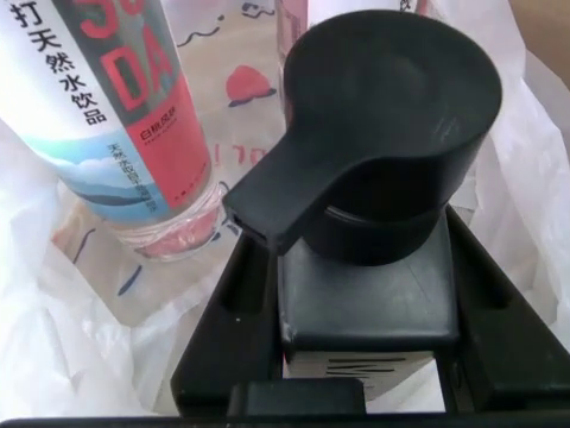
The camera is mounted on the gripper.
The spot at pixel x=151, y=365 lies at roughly 0.179 m from the camera.
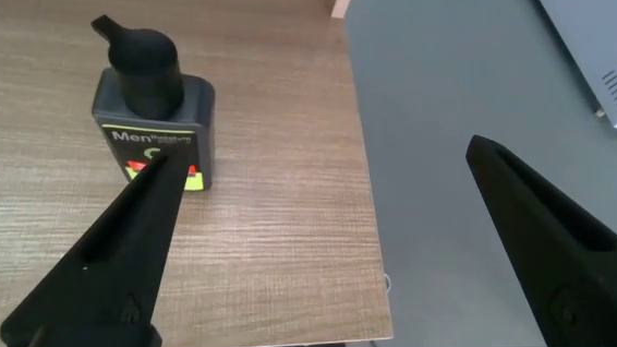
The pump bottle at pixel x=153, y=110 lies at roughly 0.178 m from the camera.
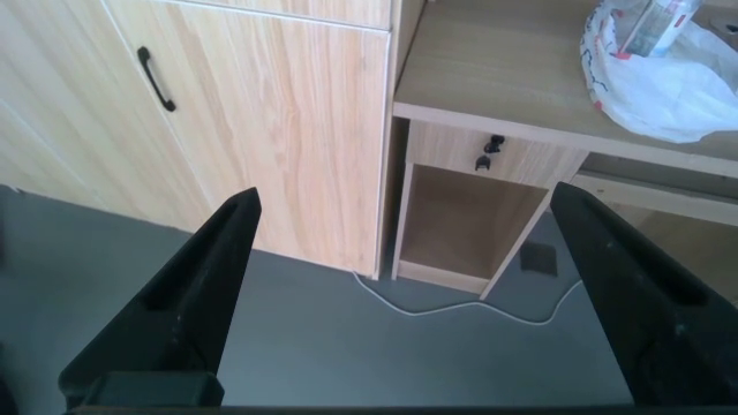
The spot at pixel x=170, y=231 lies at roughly 1.219 m from the camera.
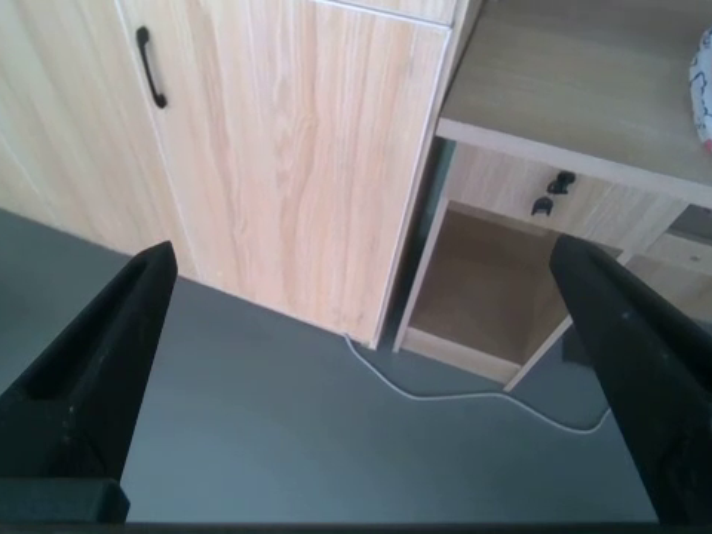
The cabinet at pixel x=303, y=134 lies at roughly 0.681 m from the camera.
